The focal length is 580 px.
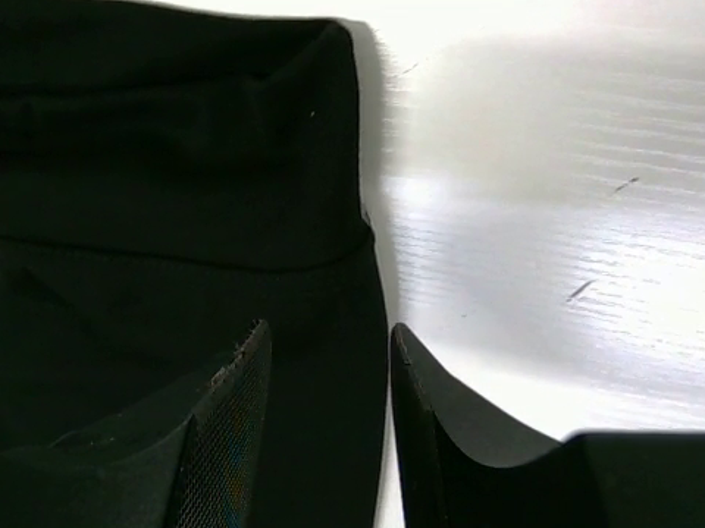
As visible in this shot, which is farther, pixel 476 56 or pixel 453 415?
pixel 476 56

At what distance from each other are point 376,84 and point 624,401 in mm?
134

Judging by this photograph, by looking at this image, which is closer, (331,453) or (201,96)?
(201,96)

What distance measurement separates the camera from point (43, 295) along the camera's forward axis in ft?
0.722

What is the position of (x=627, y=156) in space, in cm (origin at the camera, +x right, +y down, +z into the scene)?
(7.7, -3.0, 15.9)

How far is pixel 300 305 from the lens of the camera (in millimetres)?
196

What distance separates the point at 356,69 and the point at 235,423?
106 millimetres

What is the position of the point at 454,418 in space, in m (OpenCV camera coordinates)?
(0.015, 0.023, 0.086)

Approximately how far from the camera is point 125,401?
9.55 inches

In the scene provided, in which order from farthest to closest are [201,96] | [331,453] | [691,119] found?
[331,453] → [201,96] → [691,119]

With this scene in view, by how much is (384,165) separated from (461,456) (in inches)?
4.87

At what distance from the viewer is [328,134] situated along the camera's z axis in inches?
6.80

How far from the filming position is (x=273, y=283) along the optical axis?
0.631ft

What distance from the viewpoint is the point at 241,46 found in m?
0.171

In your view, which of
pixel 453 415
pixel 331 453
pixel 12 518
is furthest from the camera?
pixel 331 453

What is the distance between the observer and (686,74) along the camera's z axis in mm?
146

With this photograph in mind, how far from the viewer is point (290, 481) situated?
0.242 m

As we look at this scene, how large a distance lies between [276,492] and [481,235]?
0.473 ft

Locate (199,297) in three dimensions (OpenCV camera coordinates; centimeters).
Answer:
(-5.4, 1.2, 20.3)

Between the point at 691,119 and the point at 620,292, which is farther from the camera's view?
the point at 620,292

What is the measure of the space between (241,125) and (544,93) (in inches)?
3.52

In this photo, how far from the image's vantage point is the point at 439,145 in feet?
0.564

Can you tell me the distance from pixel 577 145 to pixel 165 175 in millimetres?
129
